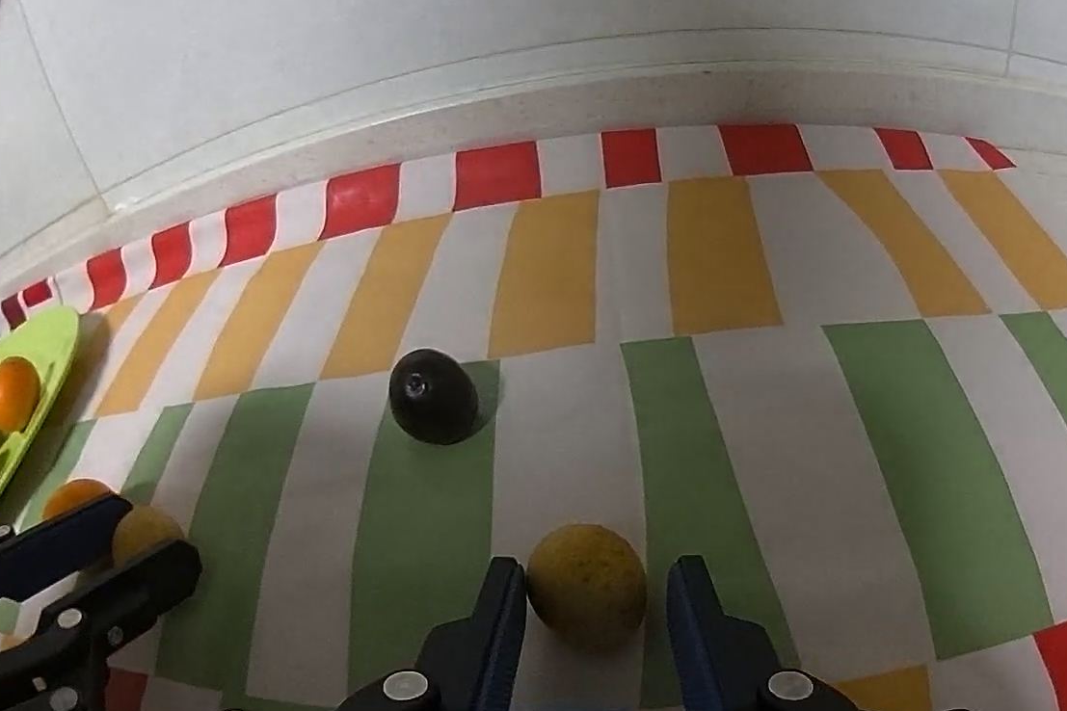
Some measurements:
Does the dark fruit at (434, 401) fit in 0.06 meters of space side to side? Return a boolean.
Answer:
True
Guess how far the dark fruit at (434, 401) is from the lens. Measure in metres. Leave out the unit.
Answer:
0.162
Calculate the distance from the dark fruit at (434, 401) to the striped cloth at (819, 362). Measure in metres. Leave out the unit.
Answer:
0.117
